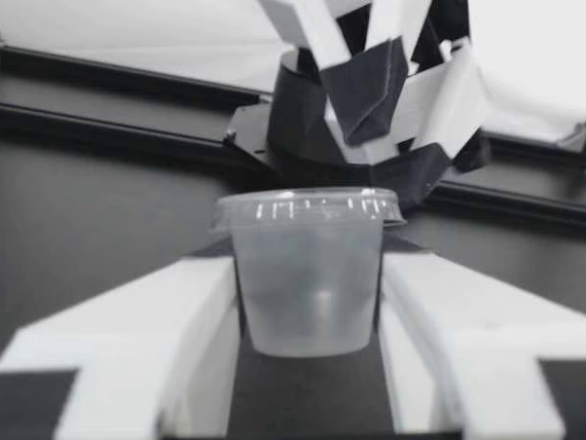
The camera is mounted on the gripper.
In camera coordinates, the spot at pixel column 132, row 81 has a depth of 72 centimetres.
In camera coordinates, the spot at pixel column 533, row 84 has a depth of 83 centimetres.
In camera coordinates, the spot at pixel column 326, row 405 has a depth of 34 centimetres.
In camera coordinates, the spot at pixel column 503, row 275 has a depth of 48 centimetres.
In camera coordinates, the spot at pixel column 14, row 82 has a depth of 68 centimetres.
In camera coordinates, the spot at pixel column 157, row 227 has a depth of 47 centimetres.
